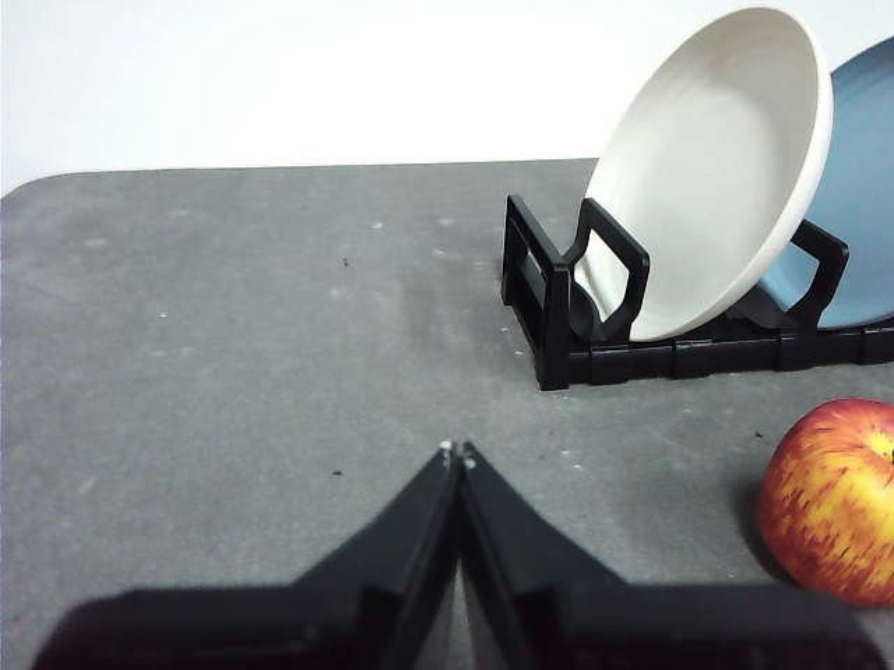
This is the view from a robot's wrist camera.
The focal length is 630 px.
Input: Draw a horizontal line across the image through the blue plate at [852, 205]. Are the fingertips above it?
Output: No.
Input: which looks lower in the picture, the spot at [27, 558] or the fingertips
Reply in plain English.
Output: In the picture, the spot at [27, 558] appears lower than the fingertips.
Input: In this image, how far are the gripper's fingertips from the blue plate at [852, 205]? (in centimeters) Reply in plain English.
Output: The blue plate at [852, 205] lies roughly 41.2 centimeters from the fingertips.
